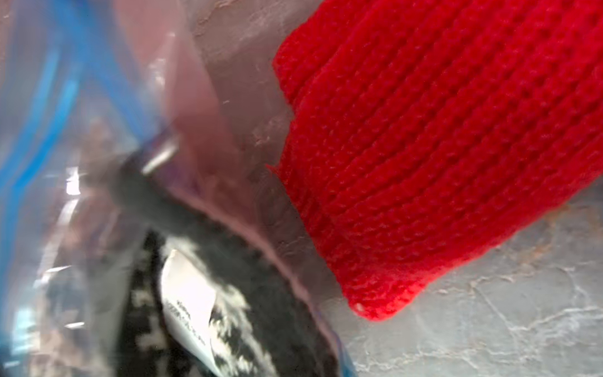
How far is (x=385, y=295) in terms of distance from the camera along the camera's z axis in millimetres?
164

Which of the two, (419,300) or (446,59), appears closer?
(446,59)

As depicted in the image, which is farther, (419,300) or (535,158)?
(419,300)

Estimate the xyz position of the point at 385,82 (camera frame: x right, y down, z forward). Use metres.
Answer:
(0.035, -0.040, 0.156)

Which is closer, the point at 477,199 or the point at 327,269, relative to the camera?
the point at 477,199

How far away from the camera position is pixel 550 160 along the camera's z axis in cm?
12.3

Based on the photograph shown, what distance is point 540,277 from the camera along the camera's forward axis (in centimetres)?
14.1

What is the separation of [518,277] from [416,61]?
0.294ft

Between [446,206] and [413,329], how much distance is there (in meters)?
0.061

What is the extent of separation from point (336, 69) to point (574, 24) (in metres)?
0.089

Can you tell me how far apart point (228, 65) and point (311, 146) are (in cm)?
9.3

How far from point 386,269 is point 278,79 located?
11.7cm

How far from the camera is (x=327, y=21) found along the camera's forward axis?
18.6 cm

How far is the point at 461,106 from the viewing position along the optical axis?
137mm

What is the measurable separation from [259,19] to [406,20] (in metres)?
0.106

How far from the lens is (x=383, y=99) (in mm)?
156

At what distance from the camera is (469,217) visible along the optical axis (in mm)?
135

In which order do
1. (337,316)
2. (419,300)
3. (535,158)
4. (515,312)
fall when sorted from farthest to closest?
(337,316)
(419,300)
(515,312)
(535,158)

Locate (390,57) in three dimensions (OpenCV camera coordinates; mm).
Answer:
(37, -50, 156)

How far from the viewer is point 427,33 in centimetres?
14.7

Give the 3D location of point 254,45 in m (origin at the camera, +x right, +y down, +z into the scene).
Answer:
(-0.028, -0.078, 0.230)

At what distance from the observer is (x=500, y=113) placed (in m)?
0.129

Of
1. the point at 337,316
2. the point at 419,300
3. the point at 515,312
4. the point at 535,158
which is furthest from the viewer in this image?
the point at 337,316
